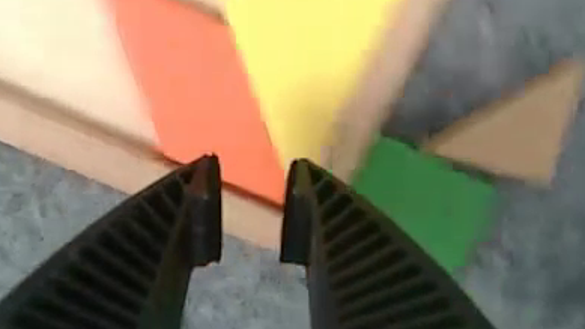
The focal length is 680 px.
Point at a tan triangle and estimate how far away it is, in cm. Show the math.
Position in the image: (516, 134)
Edge pixels: (500, 100), (547, 182)
Size in pixels = √((547 − 500)² + (182 − 100)²) = 95 px
True size ≈ 2.4 cm
Depth = focal length × true size ÷ size in pixels = 680 × 2.4 ÷ 95 = 17.2 cm
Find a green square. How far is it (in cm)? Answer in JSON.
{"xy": [426, 202], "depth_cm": 16.7}
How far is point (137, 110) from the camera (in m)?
0.162
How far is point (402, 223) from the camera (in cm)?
16.8
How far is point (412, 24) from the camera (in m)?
0.161
